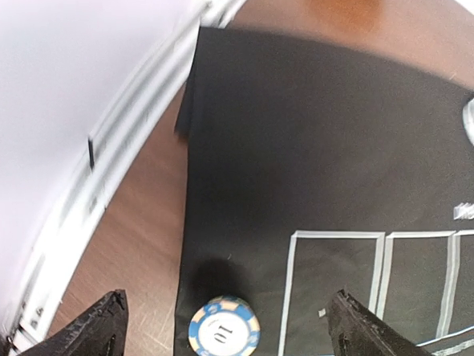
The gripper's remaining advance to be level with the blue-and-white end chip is 0.8 inches.
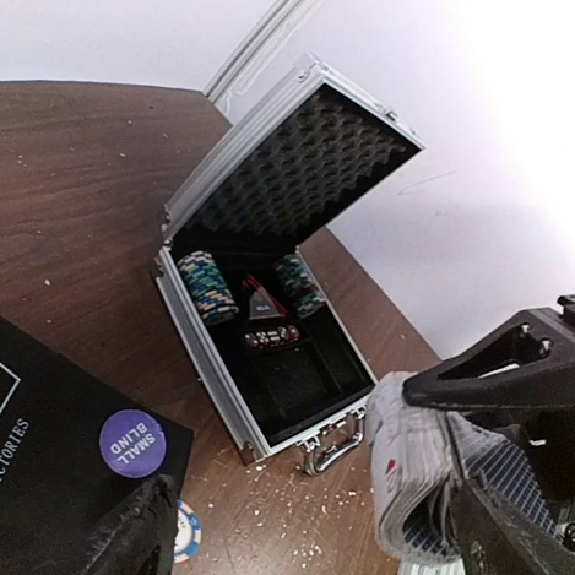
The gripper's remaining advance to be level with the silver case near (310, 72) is 9.3 inches.
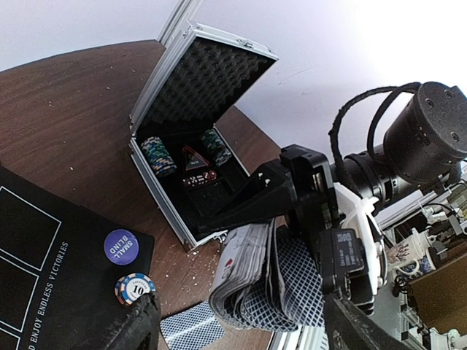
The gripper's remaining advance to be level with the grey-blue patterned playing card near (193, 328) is 4.5 inches.
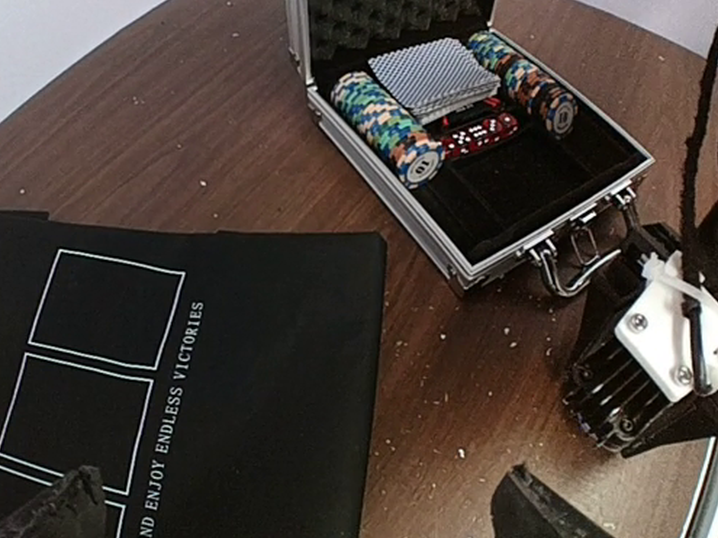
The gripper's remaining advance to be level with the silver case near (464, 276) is 7.3 inches.
